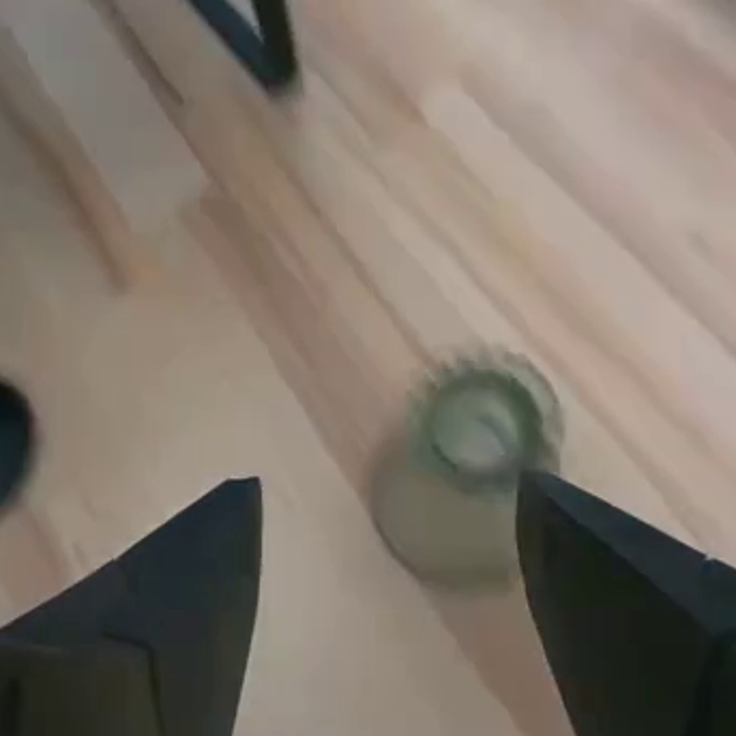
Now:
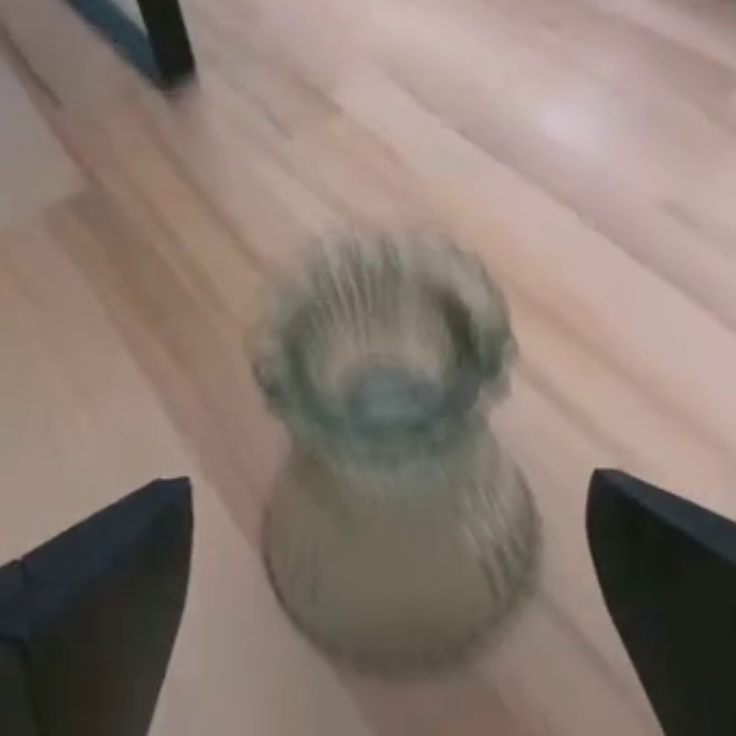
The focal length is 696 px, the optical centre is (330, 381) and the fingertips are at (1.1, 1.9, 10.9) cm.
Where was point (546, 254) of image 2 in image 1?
[587, 274]
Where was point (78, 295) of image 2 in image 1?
[215, 288]
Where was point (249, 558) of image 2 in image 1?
[358, 507]
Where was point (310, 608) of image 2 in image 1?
[401, 544]
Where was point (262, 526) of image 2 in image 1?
[368, 487]
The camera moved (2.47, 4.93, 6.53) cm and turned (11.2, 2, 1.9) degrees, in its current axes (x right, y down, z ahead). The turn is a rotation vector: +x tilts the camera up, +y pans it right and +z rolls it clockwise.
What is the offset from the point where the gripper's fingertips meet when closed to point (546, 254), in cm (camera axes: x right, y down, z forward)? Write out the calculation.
Match in image 1: (587, 274)
Lens distortion: small
With the camera's turn undone = (587, 274) rotated by (-11.2, -2, -1.9) degrees = (555, 403)
Parallax in y = 403 - 254 = 149 px
Pixels from centre = 403 - 381 = 22 px
Depth = (focal length * move down - pixels from centre * move ahead) / parallax = (696 * 4.93 - 22 * 6.53) / 149 = (3431.28 - 143.66) / 149 = 3287.62 / 149 = 22.1 cm
Right of the camera = (x - centre x) * depth / focal length = (546 - 330) * 22.1 / 696 = 6.9 cm
Down from the camera = (y - centre y) * depth / focal length = (254 - 381) * 22.1 / 696 = -4.0 cm
Offset = (right, down, depth) - fingertips = (6.9, -4.0, 22.1) - (1.1, 1.9, 10.9) = (5.8, -5.9, 11.2) cm
Would closing now pinch that exact spot? no
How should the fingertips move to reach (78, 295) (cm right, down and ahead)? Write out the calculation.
Match in image 1: (215, 288)
Lens distortion: small
With the camera's turn undone = (215, 288) rotated by (-11.2, -2, -1.9) degrees = (190, 429)
Parallax in y = 429 - 295 = 134 px
Pixels from centre = 429 - 381 = 48 px
Depth = (focal length * move down - pixels from centre * move ahead) / parallax = (696 * 4.93 - 48 * 6.53) / 134 = (3431.28 - 313.44) / 134 = 3117.84 / 134 = 23.3 cm
Right of the camera = (x - centre x) * depth / focal length = (78 - 330) * 23.3 / 696 = -8.4 cm
Down from the camera = (y - centre y) * depth / focal length = (295 - 381) * 23.3 / 696 = -2.9 cm
Offset = (right, down, depth) - fingertips = (-8.4, -2.9, 23.3) - (1.1, 1.9, 10.9) = (-9.5, -4.8, 12.4) cm
Would closing now pinch that exact spot? no
